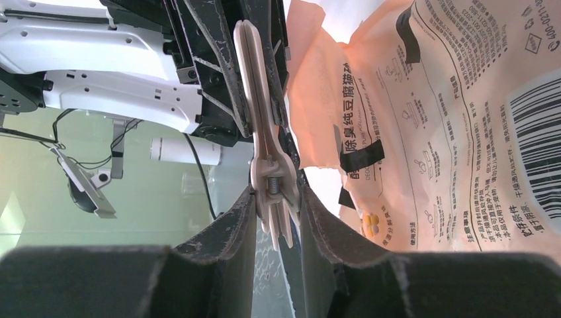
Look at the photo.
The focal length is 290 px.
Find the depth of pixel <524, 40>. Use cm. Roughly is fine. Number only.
14

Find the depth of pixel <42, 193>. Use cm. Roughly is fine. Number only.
130

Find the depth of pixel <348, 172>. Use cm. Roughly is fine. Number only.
26

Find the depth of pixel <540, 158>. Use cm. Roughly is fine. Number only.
12

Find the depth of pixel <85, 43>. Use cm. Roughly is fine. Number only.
28

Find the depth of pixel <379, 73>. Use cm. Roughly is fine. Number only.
28

